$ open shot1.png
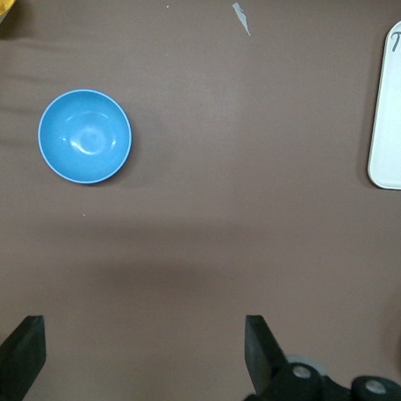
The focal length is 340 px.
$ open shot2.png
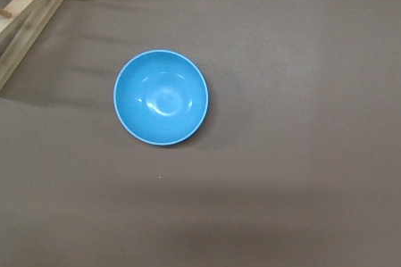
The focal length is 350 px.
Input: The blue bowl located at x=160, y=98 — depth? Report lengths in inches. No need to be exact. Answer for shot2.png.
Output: Roughly 21 inches.
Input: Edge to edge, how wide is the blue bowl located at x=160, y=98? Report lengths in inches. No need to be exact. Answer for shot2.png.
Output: Roughly 5 inches.
